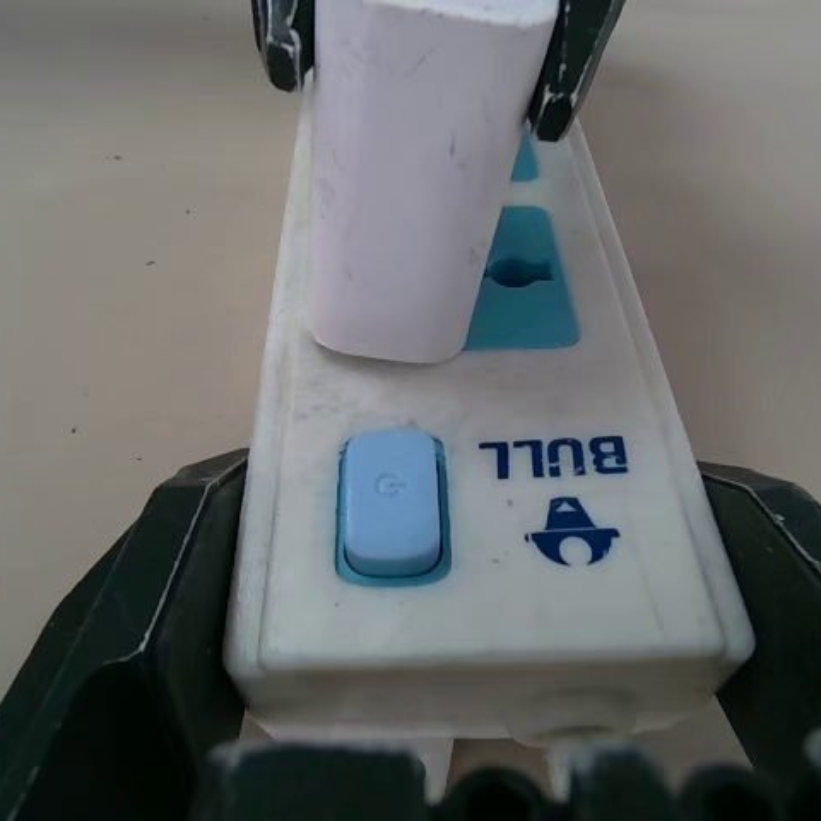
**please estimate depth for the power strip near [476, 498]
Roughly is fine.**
It's about 8 centimetres away.

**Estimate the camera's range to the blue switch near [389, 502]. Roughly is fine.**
Close to 8 centimetres.

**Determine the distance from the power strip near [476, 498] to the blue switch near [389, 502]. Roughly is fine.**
Roughly 1 centimetre in a straight line.

